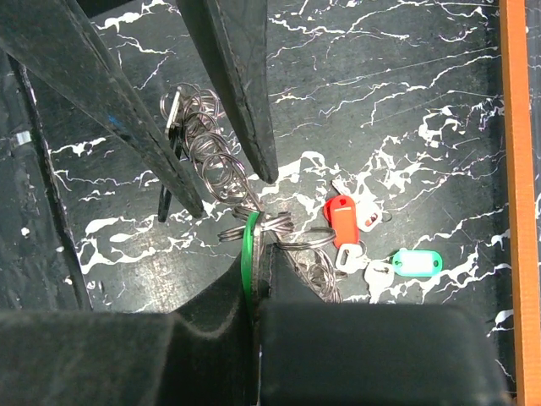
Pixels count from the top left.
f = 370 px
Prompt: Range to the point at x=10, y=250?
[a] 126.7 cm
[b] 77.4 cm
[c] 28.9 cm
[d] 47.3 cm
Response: c

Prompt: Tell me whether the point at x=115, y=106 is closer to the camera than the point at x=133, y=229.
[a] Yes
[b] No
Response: a

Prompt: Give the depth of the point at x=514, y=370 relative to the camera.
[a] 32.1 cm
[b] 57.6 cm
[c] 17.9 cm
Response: a

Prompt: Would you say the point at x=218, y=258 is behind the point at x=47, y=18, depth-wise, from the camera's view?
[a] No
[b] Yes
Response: b

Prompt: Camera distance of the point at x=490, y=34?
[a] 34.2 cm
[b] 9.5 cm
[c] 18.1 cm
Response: a

